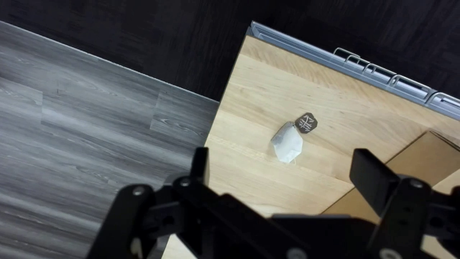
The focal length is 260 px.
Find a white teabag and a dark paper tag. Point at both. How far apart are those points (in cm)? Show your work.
White teabag: at (286, 140), depth ≈ 36.4 cm
Dark paper tag: at (306, 122), depth ≈ 38.5 cm
Offset across the image ≈ 4.1 cm
Depth offset = 38.5 − 36.4 = 2.1 cm
Total distance = √(offset across the image² + depth offset²) = √(4.1² + 2.1²) = 4.6 cm
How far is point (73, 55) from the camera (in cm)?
121.4
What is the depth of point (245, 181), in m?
0.433
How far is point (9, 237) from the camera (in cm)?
172.5
